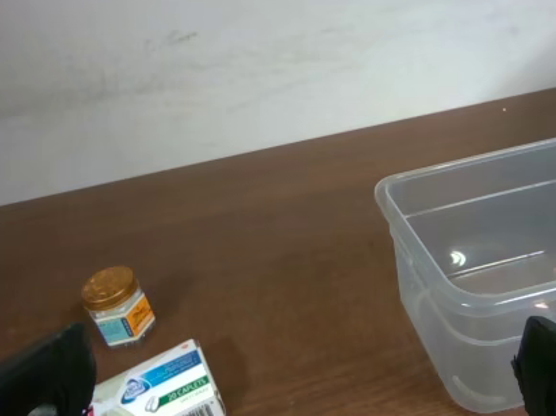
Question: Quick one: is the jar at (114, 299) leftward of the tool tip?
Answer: Yes

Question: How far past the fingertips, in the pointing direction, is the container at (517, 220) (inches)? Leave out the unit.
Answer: 8.6

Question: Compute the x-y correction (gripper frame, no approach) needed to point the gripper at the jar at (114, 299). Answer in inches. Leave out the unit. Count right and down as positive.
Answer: (-5.5, 5.4)

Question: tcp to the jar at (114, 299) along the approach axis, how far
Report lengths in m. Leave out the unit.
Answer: 0.175

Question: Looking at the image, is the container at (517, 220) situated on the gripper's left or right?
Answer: right

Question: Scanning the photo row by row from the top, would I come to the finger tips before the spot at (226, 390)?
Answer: Yes

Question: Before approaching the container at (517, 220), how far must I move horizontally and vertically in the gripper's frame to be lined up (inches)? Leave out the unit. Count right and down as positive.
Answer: (6.2, 3.9)

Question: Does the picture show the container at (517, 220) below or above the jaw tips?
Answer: Above

